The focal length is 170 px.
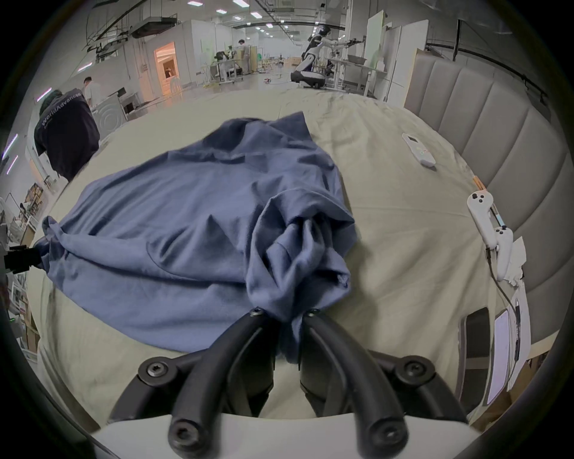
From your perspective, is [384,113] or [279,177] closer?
[279,177]

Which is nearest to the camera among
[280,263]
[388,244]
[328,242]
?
[280,263]

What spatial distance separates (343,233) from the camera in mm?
152

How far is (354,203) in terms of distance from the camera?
20.0cm

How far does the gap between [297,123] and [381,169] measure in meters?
0.165

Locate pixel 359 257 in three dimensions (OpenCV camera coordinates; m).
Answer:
(0.074, 0.028, 0.161)

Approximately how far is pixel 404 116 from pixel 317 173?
66.2cm

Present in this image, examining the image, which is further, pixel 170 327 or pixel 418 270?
pixel 418 270

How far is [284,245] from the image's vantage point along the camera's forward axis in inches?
4.57

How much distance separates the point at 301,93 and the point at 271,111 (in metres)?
0.285

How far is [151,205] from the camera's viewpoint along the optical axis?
196 mm

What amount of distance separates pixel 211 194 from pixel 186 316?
5.90 inches

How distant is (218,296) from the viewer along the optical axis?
13.7 centimetres

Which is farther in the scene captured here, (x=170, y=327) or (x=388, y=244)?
(x=388, y=244)

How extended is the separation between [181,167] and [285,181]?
19.0 cm

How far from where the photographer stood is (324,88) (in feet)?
8.935

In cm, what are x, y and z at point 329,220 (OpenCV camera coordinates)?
(3.6, -0.8, 14.4)

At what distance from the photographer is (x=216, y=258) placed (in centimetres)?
15.0

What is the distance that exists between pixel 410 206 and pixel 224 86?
517.1 cm

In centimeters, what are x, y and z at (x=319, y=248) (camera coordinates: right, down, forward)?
(2.2, 1.3, 11.6)

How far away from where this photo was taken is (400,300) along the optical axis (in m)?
0.134

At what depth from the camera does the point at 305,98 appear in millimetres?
487

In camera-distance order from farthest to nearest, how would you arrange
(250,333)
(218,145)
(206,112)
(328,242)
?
(206,112) > (218,145) > (328,242) > (250,333)
